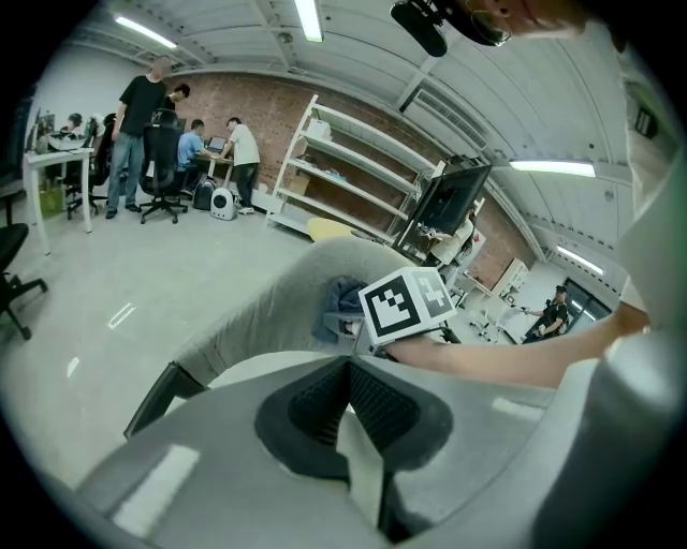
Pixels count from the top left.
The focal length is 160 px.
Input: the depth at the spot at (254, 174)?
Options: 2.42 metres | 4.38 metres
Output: 2.42 metres
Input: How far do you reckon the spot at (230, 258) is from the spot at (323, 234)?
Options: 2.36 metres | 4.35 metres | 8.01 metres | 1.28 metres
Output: 1.28 metres
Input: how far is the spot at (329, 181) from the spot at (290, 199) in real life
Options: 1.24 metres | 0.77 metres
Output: 0.77 metres
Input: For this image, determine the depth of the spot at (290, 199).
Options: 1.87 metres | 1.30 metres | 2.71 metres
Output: 2.71 metres
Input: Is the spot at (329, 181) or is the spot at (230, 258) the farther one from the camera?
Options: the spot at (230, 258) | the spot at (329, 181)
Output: the spot at (329, 181)
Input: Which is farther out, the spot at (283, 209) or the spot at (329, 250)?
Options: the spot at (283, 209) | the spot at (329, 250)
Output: the spot at (283, 209)
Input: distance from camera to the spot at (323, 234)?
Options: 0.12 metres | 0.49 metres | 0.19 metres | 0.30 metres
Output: 0.49 metres
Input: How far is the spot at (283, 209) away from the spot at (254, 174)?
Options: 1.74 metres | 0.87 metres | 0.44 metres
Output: 0.87 metres
